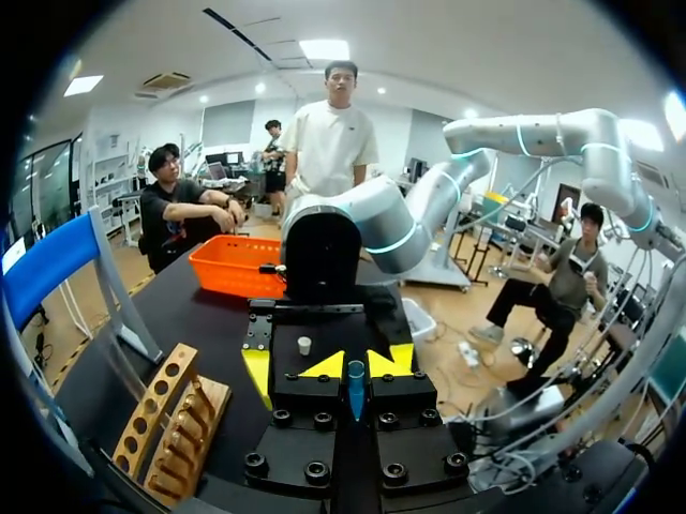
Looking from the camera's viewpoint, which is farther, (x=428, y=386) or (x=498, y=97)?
(x=498, y=97)

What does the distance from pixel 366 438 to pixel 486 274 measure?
299.1cm

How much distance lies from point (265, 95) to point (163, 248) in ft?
15.269

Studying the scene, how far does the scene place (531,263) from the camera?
3075mm

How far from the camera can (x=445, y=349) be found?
1.408 m

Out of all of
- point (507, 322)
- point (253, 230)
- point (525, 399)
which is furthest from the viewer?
point (253, 230)

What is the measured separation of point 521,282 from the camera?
1285 mm

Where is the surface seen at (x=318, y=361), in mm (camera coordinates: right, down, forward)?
(-58, 157, 356)

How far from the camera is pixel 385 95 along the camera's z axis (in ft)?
11.555

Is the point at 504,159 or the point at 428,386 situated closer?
the point at 428,386

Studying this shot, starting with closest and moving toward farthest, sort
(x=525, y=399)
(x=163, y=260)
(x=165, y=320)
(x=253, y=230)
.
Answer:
1. (x=165, y=320)
2. (x=525, y=399)
3. (x=163, y=260)
4. (x=253, y=230)

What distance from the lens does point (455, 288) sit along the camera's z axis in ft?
7.232

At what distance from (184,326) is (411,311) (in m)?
1.273

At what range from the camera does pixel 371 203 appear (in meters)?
0.332

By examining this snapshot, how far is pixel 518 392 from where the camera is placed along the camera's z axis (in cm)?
70.0

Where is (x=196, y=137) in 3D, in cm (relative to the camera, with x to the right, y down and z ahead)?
(-412.8, -343.3, 417.2)

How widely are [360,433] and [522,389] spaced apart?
92.0 cm

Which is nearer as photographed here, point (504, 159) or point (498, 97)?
point (498, 97)

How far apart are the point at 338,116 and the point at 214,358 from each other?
1250mm

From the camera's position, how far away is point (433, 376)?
3.907ft

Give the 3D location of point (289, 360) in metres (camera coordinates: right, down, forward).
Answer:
(-0.106, 0.154, 0.348)

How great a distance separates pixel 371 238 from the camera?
0.356m

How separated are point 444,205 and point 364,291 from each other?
30.9cm
